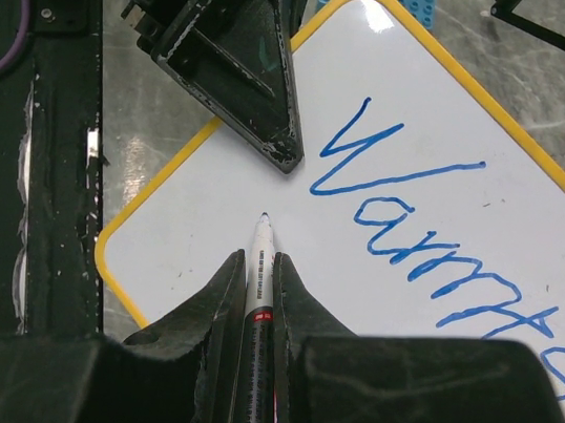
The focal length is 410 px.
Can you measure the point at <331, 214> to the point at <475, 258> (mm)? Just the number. 67
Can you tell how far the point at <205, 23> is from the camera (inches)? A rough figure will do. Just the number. 8
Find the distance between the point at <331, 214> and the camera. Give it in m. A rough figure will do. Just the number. 0.20
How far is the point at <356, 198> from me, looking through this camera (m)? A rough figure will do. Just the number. 0.20
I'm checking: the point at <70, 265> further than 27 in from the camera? No.
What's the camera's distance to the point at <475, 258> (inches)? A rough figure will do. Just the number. 7
